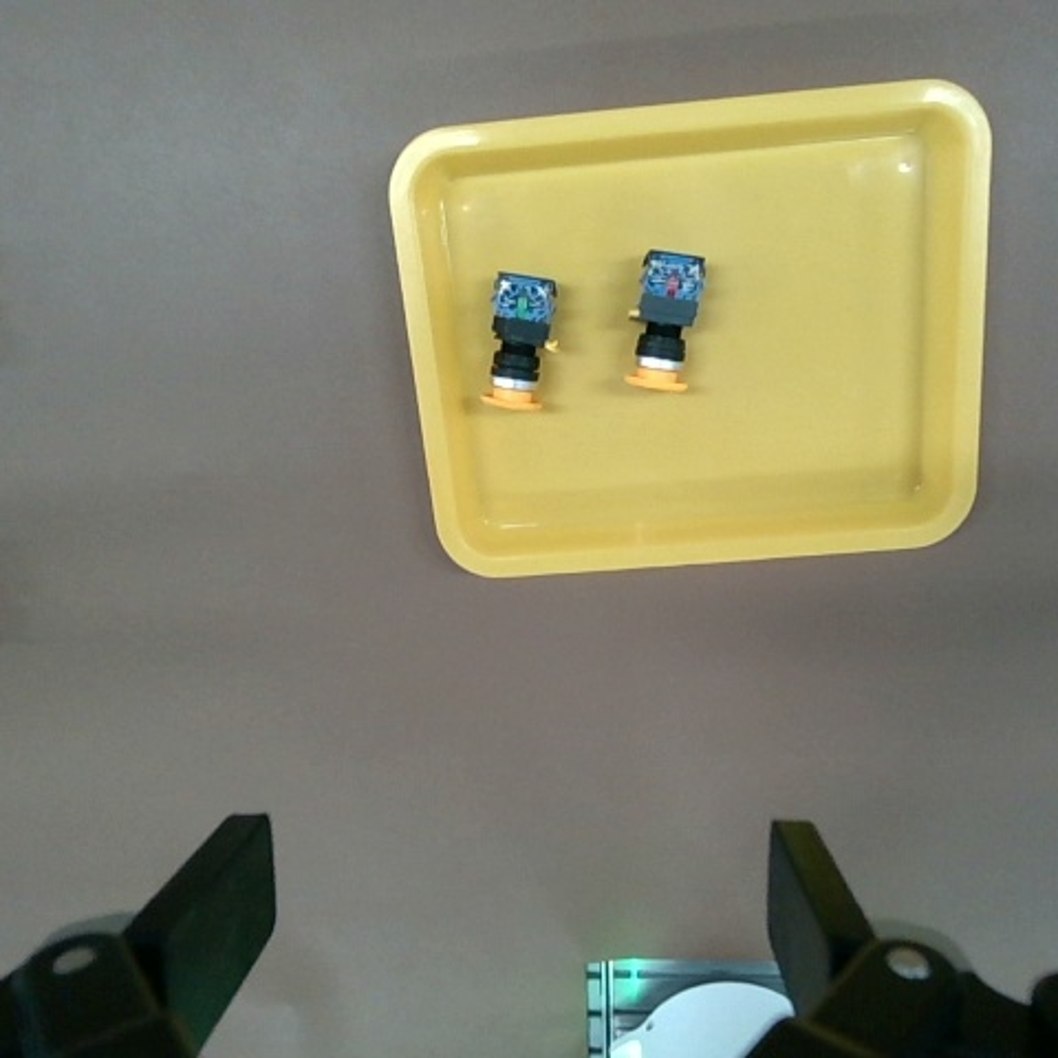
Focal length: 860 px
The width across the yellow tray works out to 33.0 cm.
